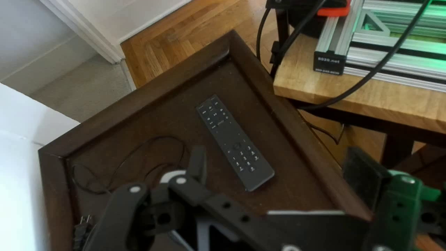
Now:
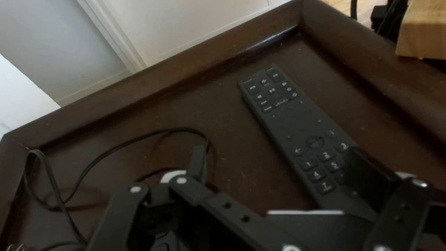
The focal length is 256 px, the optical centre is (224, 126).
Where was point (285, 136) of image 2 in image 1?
[223, 143]
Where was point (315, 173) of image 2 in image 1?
[237, 163]
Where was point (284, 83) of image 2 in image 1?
[221, 109]
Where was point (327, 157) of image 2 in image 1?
[241, 154]
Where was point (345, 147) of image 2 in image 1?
[249, 149]
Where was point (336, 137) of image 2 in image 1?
[246, 143]
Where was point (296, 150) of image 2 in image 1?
[228, 151]
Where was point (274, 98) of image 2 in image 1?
[216, 120]
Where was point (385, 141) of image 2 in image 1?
[271, 139]
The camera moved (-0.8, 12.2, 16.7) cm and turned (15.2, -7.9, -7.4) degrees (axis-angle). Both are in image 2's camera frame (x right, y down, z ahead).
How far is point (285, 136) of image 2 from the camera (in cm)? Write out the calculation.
In image 1: (223, 143)
Lens distortion: small
With the camera's turn undone = (223, 143) rotated by (-15.2, 7.9, 7.4) degrees = (253, 217)
Shift in y = 217 - 136 = 81 px
Pixels from centre = 217 - 126 = 91 px
Depth = (focal length · move down - pixels from centre · move ahead) / shift = (256 · 12.2 - 91 · 16.7) / 81 = (3123.2 - 1519.7) / 81 = 1603.5 / 81 = 19.8 cm
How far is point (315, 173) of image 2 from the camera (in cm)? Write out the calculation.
In image 1: (237, 163)
Lens distortion: small
With the camera's turn undone = (237, 163) rotated by (-15.2, 7.9, 7.4) degrees = (265, 242)
Shift in y = 242 - 173 = 69 px
Pixels from centre = 242 - 126 = 116 px
Depth = (focal length · move down - pixels from centre · move ahead) / shift = (256 · 12.2 - 116 · 16.7) / 69 = (3123.2 - 1937.2) / 69 = 1186 / 69 = 17.2 cm
